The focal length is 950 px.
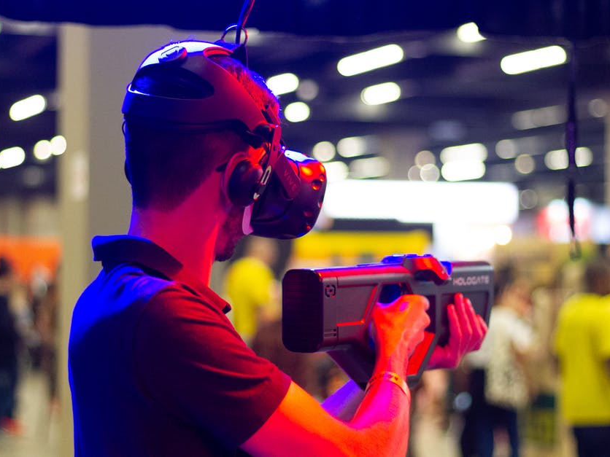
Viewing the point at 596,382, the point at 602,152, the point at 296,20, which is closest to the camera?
the point at 296,20

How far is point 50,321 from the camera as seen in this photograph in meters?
10.6

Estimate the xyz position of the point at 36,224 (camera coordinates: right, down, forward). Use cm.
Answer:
(-826, -13, 2906)

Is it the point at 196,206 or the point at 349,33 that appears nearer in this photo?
the point at 196,206

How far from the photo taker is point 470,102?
52.2ft

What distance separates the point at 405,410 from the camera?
3.80ft

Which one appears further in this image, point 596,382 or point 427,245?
point 427,245

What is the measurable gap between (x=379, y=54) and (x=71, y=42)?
7.89 m

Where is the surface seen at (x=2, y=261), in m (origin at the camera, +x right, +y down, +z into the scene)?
(-2.96, 0.32, 9.22)

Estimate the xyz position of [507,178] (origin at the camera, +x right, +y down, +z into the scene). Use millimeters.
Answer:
(6416, -1573, 30139)

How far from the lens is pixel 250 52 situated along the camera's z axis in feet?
30.4

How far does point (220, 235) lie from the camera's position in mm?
1220

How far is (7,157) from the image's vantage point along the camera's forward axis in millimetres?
23182

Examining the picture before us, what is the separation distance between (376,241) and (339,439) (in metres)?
10.6

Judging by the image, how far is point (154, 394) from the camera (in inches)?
42.0

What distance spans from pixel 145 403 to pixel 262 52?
1079 centimetres

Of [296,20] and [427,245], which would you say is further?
[427,245]

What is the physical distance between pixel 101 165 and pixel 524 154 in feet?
69.9

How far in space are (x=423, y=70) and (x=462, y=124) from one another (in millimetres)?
5266

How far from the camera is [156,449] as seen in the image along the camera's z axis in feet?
3.55

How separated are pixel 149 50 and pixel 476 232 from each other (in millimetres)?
13132

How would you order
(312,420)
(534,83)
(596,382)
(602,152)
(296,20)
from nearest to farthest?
(312,420) → (296,20) → (596,382) → (534,83) → (602,152)

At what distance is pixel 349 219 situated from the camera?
11.8 meters
